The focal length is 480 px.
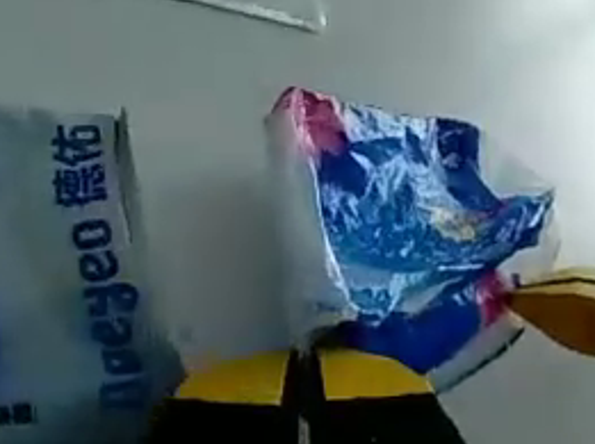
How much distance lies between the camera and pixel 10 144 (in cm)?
12.6

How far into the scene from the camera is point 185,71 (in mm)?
183

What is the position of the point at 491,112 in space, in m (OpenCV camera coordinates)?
(0.131, -0.070, 0.300)

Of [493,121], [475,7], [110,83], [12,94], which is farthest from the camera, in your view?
[475,7]

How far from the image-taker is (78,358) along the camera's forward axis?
125 millimetres

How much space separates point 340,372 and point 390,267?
0.047 metres

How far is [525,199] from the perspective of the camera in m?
0.181

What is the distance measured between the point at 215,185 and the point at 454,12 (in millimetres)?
245

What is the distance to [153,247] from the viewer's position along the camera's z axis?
6.24 inches

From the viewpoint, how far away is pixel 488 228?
0.545 ft

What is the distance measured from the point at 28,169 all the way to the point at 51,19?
0.069 metres

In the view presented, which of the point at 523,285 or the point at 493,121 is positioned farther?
the point at 493,121

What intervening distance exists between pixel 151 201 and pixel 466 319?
11.7 centimetres

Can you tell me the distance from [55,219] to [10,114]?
3.7 cm

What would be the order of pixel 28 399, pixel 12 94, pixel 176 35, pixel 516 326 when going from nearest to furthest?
pixel 28 399 → pixel 12 94 → pixel 176 35 → pixel 516 326

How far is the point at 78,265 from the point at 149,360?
34 mm

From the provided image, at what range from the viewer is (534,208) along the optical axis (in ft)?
0.590

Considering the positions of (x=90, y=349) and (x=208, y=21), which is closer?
(x=90, y=349)

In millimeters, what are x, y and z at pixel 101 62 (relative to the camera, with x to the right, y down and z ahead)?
(-75, -58, 164)

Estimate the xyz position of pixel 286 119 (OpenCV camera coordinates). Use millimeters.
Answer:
(-4, -32, 146)

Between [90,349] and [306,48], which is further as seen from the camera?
[306,48]

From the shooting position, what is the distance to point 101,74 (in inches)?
6.41

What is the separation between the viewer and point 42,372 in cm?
11.9
